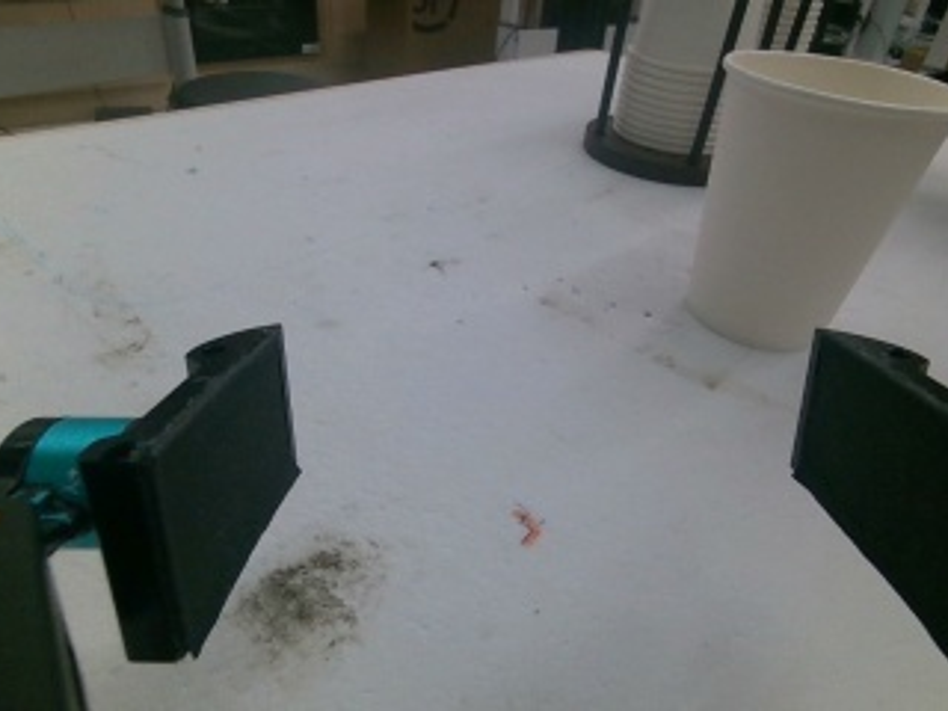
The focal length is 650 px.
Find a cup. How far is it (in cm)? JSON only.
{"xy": [813, 191], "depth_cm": 20.2}
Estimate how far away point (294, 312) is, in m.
0.232
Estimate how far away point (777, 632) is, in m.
0.145
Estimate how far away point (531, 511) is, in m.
0.167
